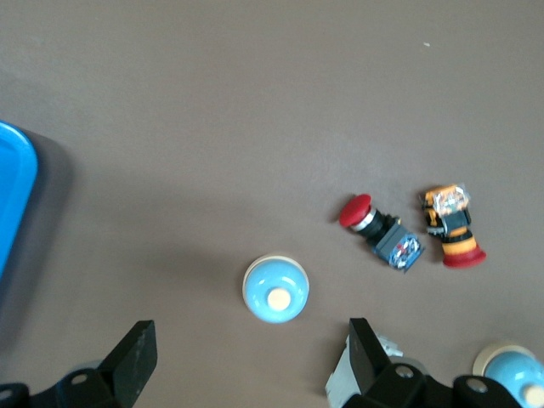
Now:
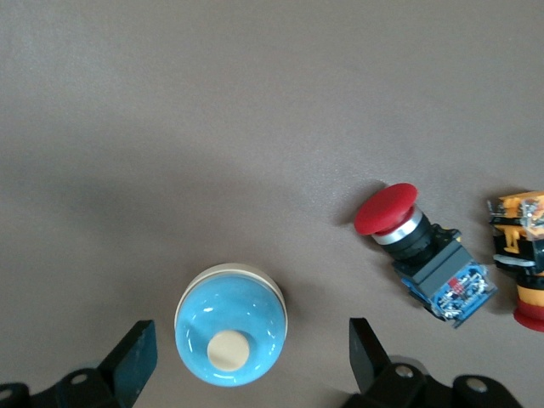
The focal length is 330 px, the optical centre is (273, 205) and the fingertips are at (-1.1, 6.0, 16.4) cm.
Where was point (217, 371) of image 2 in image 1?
[272, 311]
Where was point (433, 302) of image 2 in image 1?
[389, 259]
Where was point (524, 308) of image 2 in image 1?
[447, 257]
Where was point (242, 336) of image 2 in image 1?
[285, 292]
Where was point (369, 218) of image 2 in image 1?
[347, 217]
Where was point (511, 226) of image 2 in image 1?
[431, 209]
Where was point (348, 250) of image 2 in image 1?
[338, 236]
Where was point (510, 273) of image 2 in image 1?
[436, 237]
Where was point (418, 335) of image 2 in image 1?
[386, 281]
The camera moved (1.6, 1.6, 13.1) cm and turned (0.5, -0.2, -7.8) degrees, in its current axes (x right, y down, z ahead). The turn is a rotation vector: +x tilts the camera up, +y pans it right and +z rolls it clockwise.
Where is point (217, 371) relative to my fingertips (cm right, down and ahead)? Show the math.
In image 1: (272, 311)
Lens distortion: small
Corrected for the turn = (272, 311) rotated by (-0.5, 0.2, 7.8) degrees = (259, 313)
Disparity in y = 313 - 371 = -58 px
Pixels from centre = 313 - 205 = 108 px
Depth = (focal length * move down - pixels from centre * move ahead) / disparity = (330 * 1.6 - 108 * 13.1) / (-58) = (528 - 1414.8) / (-58) = -886.8 / (-58) = 15.3 cm
Right of the camera = (x - centre x) * depth / focal length = (217 - 273) * 15.3 / 330 = -2.6 cm
Down from the camera = (y - centre y) * depth / focal length = (371 - 205) * 15.3 / 330 = 7.7 cm
Offset = (right, down, depth) - fingertips = (-2.6, 7.7, 15.3) - (-1.1, 6.0, 16.4) = (-1.5, 1.7, -1.1) cm
Between the fingers? maybe
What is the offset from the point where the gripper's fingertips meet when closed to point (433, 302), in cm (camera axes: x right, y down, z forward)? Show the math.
In image 1: (389, 259)
Lens distortion: small
Corrected for the turn = (389, 259) rotated by (-0.5, 0.2, 7.8) degrees = (382, 277)
Disparity in x = 382 - 433 = -51 px
Pixels from centre = 382 - 273 = 109 px
Depth = (focal length * move right - pixels from centre * move ahead) / disparity = (330 * 1.6 - 109 * 13.1) / (-51) = (528 - 1427.9) / (-51) = -899.9 / (-51) = 17.6 cm
Right of the camera ~ 8.7 cm
Down from the camera ~ 5.3 cm
Offset = (right, down, depth) - fingertips = (8.7, 5.3, 17.6) - (-1.1, 6.0, 16.4) = (9.8, -0.7, 1.2) cm
Between the fingers? no
